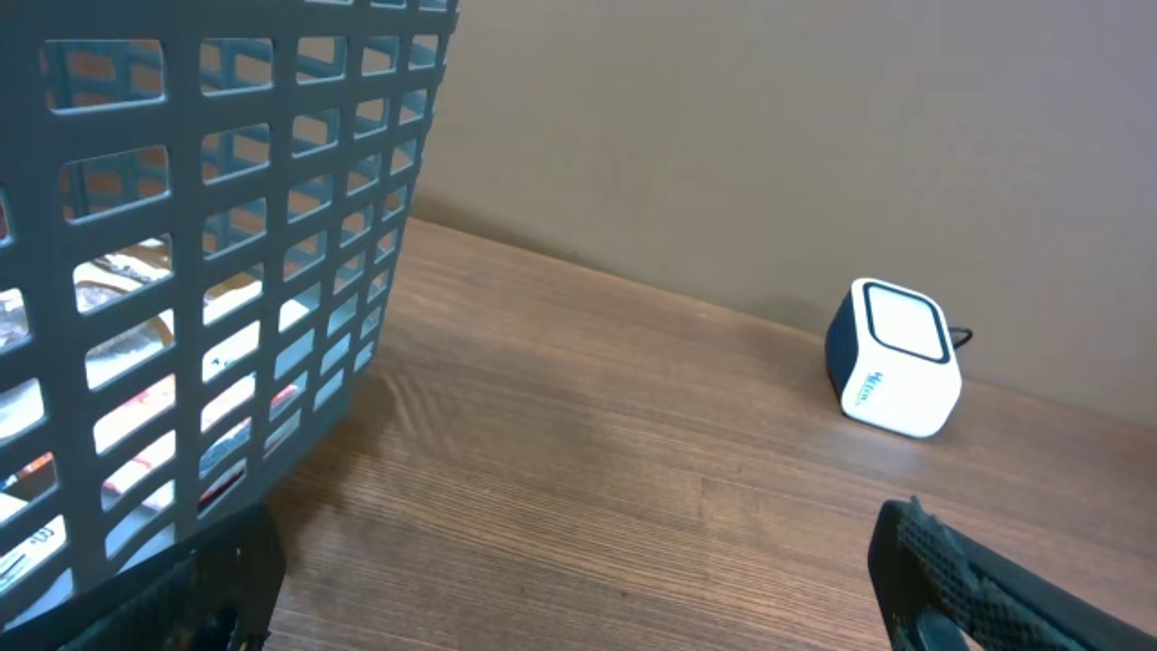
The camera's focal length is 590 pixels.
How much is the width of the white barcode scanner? around 11.8cm
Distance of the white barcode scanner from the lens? around 47.6cm
